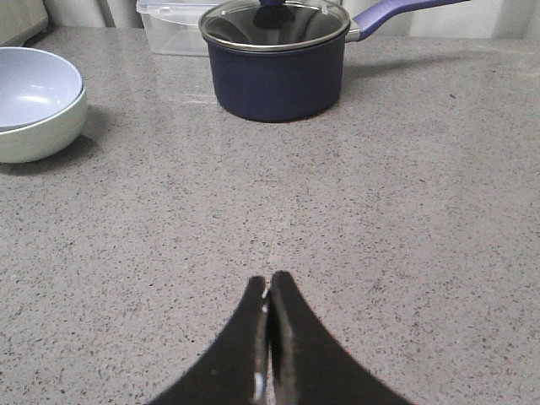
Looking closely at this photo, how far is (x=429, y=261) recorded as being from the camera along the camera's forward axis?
12.37 inches

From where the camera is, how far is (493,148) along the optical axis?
1.366 feet

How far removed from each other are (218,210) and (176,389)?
30.5 cm

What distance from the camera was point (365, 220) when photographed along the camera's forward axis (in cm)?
35.0

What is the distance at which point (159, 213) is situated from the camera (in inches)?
14.53

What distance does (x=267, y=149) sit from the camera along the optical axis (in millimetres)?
434

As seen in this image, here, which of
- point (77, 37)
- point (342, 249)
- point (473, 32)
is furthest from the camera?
point (77, 37)

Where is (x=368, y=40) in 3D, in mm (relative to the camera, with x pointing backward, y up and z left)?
(-638, 232, -154)

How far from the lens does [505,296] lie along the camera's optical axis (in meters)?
0.288

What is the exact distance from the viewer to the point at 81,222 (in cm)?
36.6

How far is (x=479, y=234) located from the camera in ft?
1.087

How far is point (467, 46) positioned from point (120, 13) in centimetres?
57.8

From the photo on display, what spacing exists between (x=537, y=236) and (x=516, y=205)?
0.117ft

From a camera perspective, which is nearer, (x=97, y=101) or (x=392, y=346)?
(x=392, y=346)

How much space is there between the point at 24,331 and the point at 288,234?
0.202 m

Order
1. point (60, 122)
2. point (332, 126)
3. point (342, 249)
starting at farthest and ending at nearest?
point (332, 126)
point (60, 122)
point (342, 249)

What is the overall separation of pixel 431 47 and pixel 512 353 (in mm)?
475

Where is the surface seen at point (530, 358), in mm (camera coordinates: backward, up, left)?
(-255, -101, -160)

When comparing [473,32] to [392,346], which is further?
[473,32]

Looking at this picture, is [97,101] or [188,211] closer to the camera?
[188,211]

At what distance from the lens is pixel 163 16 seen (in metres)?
0.587

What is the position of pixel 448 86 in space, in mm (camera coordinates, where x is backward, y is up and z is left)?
(-517, 131, -224)
